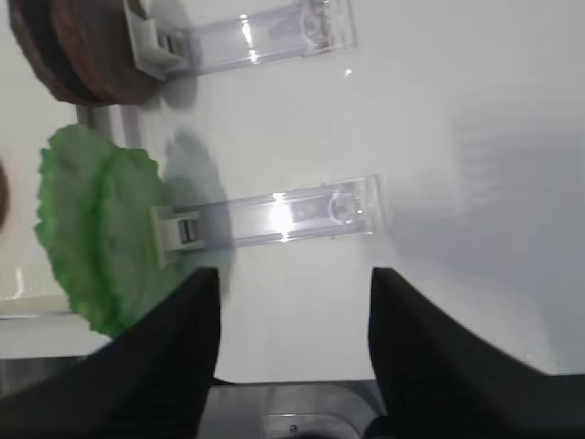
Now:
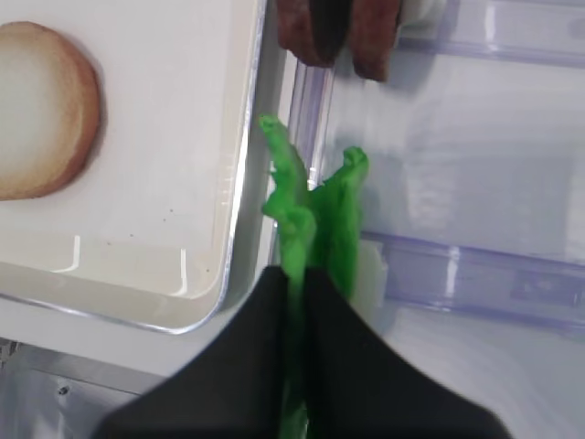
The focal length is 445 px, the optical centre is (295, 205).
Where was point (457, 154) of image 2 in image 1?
[229, 136]
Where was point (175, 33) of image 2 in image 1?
[34, 113]
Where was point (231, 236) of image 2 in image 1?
hidden
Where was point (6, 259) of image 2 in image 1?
out of view
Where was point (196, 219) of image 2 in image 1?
hidden
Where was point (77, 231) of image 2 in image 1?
[4, 267]
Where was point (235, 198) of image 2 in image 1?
hidden
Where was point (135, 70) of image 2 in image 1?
[16, 145]
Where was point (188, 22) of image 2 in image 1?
[41, 103]
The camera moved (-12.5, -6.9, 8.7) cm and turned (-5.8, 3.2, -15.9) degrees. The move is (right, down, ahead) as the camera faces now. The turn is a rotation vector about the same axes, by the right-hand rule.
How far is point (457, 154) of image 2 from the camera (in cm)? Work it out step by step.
Same point in image 1: (229, 136)
Lens distortion: small
Without the rotation = (229, 136) rotated by (5.8, -3.2, 15.9) degrees = (230, 69)
Disparity in x = 230 - 457 = -227 px
Pixels from centre = 230 - 295 = -65 px
Depth = (focal length * move right - pixels from centre * move ahead) / disparity = (445 * (-12.5) - (-65) * 8.7) / (-227) = (-5562.5 - (-565.5)) / (-227) = -4997 / (-227) = 22.0 cm
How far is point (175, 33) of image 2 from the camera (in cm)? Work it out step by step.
Same point in image 1: (34, 113)
Lens distortion: small
Without the rotation = (34, 113) rotated by (5.8, -3.2, 15.9) degrees = (34, -16)
Disparity in x = 34 - 175 = -141 px
Pixels from centre = 34 - 295 = -261 px
Depth = (focal length * move right - pixels from centre * move ahead) / disparity = (445 * (-12.5) - (-261) * 8.7) / (-141) = (-5562.5 - (-2270.7)) / (-141) = -3291.8 / (-141) = 23.3 cm
